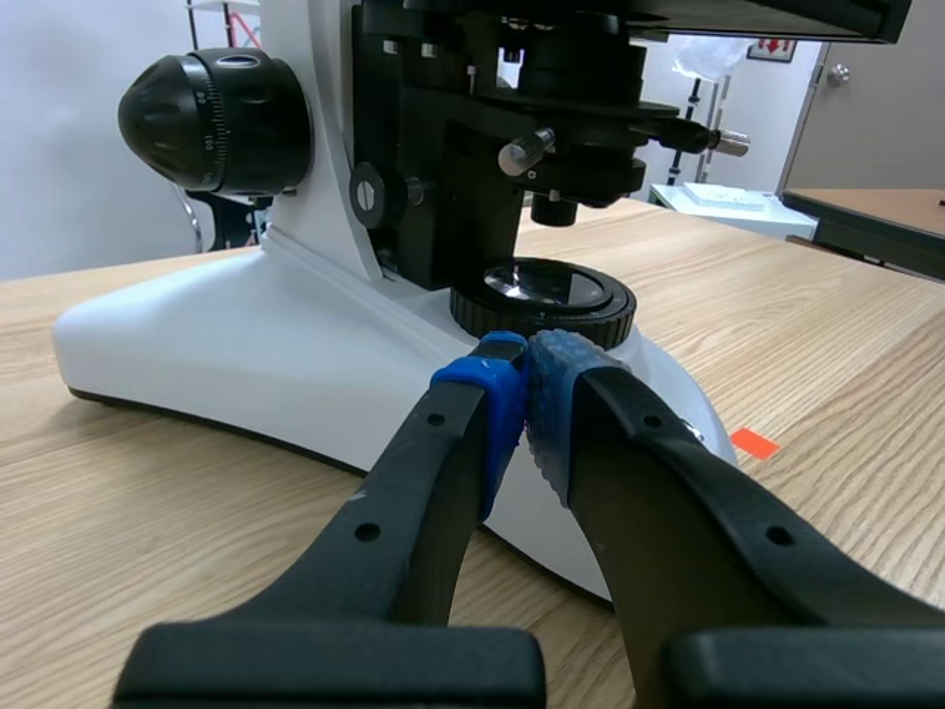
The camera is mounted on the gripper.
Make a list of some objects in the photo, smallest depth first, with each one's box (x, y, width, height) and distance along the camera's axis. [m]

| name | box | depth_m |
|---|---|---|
| white and black microscope | [55, 0, 855, 597] | 0.198 |
| orange tape piece | [731, 427, 49, 32] | 0.285 |

